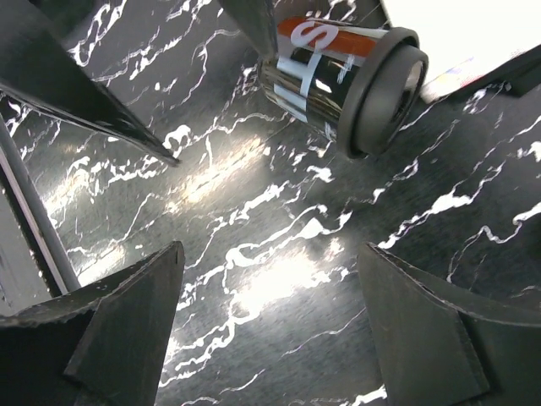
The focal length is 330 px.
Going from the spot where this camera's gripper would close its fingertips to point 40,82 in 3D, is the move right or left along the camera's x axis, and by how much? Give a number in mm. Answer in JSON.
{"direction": "left", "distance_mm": 70}

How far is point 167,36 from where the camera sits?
33.0cm

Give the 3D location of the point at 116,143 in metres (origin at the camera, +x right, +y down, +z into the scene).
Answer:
(-0.167, -0.067, 0.348)

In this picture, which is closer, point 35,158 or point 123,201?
point 123,201

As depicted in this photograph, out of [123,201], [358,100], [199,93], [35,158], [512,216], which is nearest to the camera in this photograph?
[358,100]

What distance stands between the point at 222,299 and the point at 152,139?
0.192 metres

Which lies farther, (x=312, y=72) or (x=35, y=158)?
(x=35, y=158)

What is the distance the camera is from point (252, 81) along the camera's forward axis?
30.3 centimetres

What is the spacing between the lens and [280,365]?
29.5cm

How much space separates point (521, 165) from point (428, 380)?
8.89 inches

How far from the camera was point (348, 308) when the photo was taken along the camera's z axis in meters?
0.278

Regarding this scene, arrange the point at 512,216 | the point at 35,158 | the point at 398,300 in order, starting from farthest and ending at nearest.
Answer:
the point at 35,158 → the point at 512,216 → the point at 398,300

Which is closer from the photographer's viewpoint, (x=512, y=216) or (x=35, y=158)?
(x=512, y=216)

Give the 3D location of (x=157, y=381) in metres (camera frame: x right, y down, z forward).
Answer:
(-0.040, 0.061, 0.114)

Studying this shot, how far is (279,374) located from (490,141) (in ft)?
0.850

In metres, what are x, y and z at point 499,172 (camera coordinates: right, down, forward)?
(0.169, -0.025, 0.245)

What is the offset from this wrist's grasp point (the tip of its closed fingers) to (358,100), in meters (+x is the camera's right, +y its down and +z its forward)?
(0.051, -0.081, 0.042)

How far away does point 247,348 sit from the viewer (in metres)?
0.305

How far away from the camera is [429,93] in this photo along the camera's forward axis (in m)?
0.251

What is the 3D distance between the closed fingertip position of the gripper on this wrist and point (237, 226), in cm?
16.1

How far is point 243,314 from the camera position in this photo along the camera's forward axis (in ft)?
1.004

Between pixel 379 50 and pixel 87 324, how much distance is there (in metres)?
0.192

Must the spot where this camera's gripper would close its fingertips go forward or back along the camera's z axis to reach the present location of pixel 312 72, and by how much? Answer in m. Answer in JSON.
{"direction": "forward", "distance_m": 0.058}

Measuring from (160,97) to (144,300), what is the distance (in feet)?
0.911

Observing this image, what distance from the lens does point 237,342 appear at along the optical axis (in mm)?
307

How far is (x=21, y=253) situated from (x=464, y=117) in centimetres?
48.1

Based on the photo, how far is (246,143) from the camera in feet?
0.999
